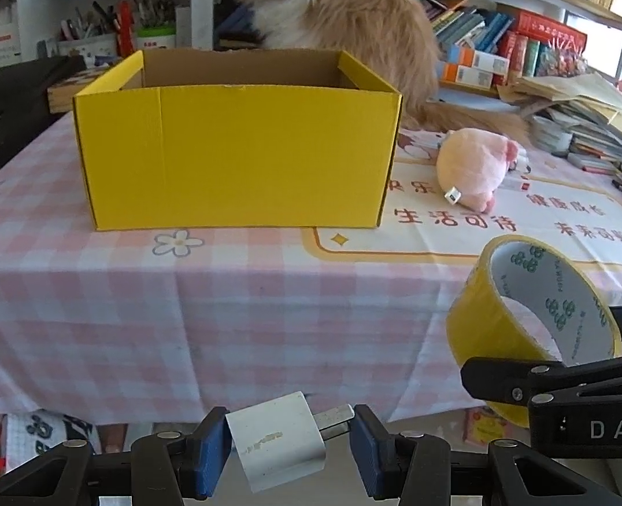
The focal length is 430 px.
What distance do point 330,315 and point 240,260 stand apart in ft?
0.263

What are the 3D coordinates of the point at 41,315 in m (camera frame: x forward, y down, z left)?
(0.307, 0.045, 0.224)

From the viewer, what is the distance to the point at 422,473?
0.252 ft

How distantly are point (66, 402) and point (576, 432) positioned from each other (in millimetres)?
448

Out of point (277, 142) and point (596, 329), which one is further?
point (277, 142)

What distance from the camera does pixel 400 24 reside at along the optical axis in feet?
1.809

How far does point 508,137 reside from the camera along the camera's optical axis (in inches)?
24.97

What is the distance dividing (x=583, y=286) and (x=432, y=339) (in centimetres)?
17.0

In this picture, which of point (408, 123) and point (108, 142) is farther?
point (408, 123)

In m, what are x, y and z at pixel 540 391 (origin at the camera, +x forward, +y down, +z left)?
(0.129, 0.045, -0.080)

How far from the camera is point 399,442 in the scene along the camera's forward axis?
9.7 centimetres

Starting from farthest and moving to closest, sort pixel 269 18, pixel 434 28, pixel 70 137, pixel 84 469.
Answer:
pixel 434 28 → pixel 269 18 → pixel 70 137 → pixel 84 469

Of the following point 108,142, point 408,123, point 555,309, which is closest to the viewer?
point 555,309

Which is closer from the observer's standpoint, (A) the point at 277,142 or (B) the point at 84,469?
(B) the point at 84,469

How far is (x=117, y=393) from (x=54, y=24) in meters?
0.919

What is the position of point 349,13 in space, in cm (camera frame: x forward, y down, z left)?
(53.9, -33.8, -5.6)

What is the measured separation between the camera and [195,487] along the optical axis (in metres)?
0.087

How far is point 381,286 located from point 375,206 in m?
0.071

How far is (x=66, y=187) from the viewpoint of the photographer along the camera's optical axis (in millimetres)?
385

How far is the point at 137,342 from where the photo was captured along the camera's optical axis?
0.331 m

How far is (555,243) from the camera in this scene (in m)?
0.390

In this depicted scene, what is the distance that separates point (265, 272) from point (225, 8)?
0.692 meters

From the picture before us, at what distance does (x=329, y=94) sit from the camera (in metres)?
0.287
